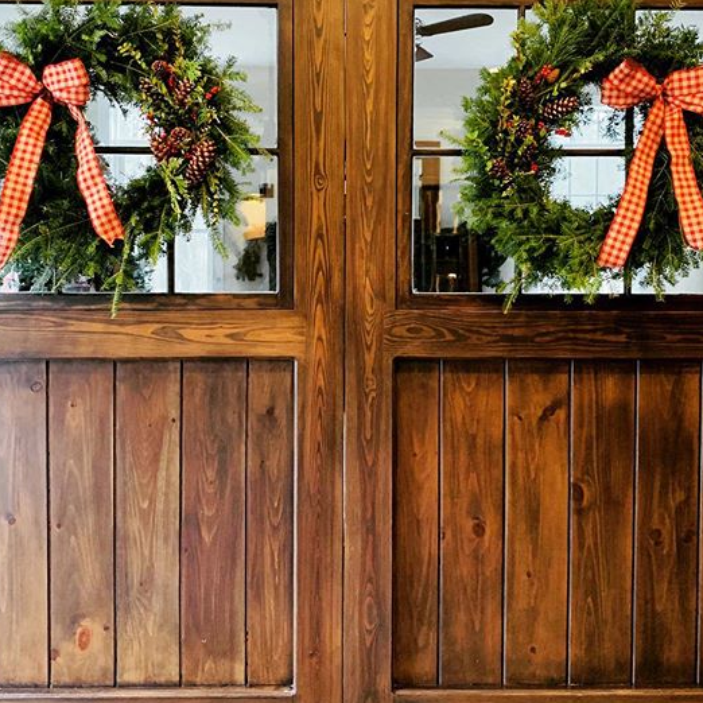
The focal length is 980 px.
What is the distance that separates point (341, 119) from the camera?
2558 mm

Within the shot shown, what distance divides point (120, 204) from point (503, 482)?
1.26 meters

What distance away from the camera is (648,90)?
2.46 metres

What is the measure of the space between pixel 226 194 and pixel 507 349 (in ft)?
2.77

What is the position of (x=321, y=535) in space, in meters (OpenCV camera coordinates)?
(-0.08, 0.49, 2.64)

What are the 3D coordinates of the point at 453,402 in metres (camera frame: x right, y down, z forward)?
(0.28, 0.14, 2.65)

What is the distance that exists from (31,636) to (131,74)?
1.51 m

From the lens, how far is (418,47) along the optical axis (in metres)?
2.57

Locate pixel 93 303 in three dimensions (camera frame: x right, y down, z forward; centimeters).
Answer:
(-69, -13, 259)

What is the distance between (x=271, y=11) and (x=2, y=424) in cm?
132

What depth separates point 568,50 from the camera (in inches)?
95.5

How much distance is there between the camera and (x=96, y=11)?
239 cm

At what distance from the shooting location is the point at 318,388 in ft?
8.56

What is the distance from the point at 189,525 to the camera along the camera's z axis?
265cm

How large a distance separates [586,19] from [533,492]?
125 cm

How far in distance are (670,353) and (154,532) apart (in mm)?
1469

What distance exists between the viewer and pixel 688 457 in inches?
105

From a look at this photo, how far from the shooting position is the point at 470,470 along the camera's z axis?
266 cm
